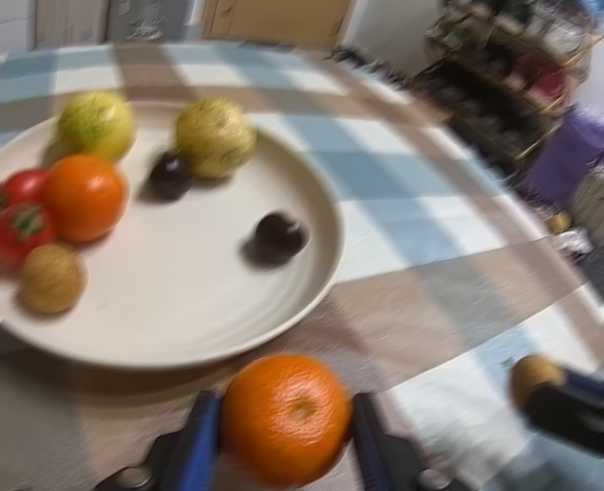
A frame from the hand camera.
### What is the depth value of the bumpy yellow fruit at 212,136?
8.2in

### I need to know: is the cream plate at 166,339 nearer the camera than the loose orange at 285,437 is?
No

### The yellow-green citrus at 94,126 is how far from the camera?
7.2in

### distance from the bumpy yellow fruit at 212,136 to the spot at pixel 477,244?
8.3in

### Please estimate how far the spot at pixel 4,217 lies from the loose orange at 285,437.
5.5in

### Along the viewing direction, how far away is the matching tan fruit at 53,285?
5.1in

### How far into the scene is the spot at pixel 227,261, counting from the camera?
7.6in

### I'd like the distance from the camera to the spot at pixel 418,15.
75.0in

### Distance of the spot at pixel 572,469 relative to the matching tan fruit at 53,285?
10.9in

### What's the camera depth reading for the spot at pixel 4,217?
5.2in

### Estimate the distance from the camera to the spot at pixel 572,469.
6.4in

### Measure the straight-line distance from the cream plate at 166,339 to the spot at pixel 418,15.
91.5in

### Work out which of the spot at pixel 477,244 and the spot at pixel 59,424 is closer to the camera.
The spot at pixel 59,424

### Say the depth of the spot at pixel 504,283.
10.4in

